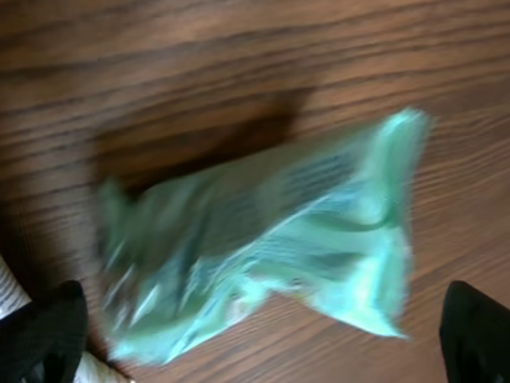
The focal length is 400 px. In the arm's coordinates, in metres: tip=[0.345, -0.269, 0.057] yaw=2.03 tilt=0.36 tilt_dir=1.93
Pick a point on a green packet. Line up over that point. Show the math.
Green packet: at (284, 223)
Where the gripper would land: (218, 230)
Offset right in the picture ≈ 0.018 m
Offset up in the picture ≈ 0.005 m
Picture right, in the arm's axes = (cos(yaw), sin(yaw)) = (cos(2.03), sin(2.03)) = (-0.443, 0.896)
Picture up, in the arm's axes = (-sin(yaw), cos(yaw)) = (-0.896, -0.443)
Move = offset right · picture right + offset up · picture up = 0.018 · (-0.443, 0.896) + 0.005 · (-0.896, -0.443) = (-0.012, 0.014) m
New position = tip + move = (0.345, -0.269) + (-0.012, 0.014) = (0.333, -0.255) m
Length of the move = √((-0.012)² + 0.014²) = 0.018 m
Lined up before the move (within 0.02 m)? 0.018 < 0.02, so yes
